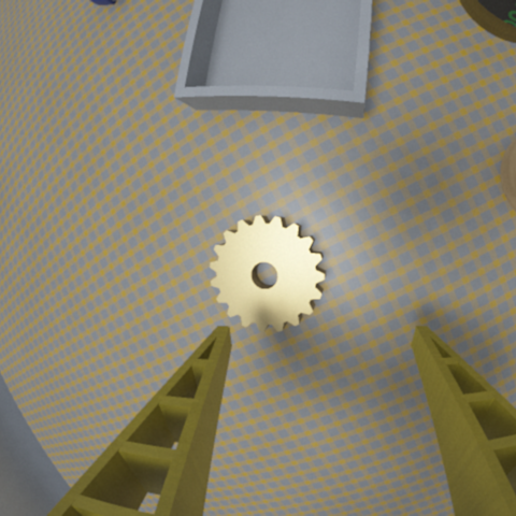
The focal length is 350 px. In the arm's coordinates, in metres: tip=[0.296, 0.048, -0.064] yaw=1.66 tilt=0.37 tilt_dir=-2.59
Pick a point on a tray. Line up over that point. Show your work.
Tray: at (276, 56)
Spot straight below the gripper: (331, 312)
Gap right in the picture ≈ -0.025 m
Gap up in the picture ≈ 0.120 m
Picture right, in the arm's axes = (cos(yaw), sin(yaw)) = (cos(1.66), sin(1.66)) = (-0.089, 0.996)
Picture up, in the arm's axes = (-sin(yaw), cos(yaw)) = (-0.996, -0.089)
Move = gap right × picture right + gap up × picture up = -0.025 × (-0.089, 0.996) + 0.120 × (-0.996, -0.089) = (-0.117, -0.036) m
New position = tip + move = (0.296, 0.048) + (-0.117, -0.036) = (0.179, 0.012) m
Distance to move = √((-0.117)² + (-0.036)²) = 0.122 m
Lined up to begin with (within 0.02 m)? 0.122 ≥ 0.02, so no
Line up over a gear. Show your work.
Gear: at (248, 283)
Spot straight below the gripper: (331, 312)
Gap right in the picture ≈ -0.036 m
Gap up in the picture ≈ 0.014 m
Picture right, in the arm's axes = (cos(yaw), sin(yaw)) = (cos(1.66), sin(1.66)) = (-0.089, 0.996)
Picture up, in the arm's axes = (-sin(yaw), cos(yaw)) = (-0.996, -0.089)
Move = gap right × picture right + gap up × picture up = -0.036 × (-0.089, 0.996) + 0.014 × (-0.996, -0.089) = (-0.011, -0.037) m
New position = tip + move = (0.296, 0.048) + (-0.011, -0.037) = (0.285, 0.011) m
Distance to move = √((-0.011)² + (-0.037)²) = 0.039 m
Lined up to begin with (within 0.02 m)? 0.039 ≥ 0.02, so no
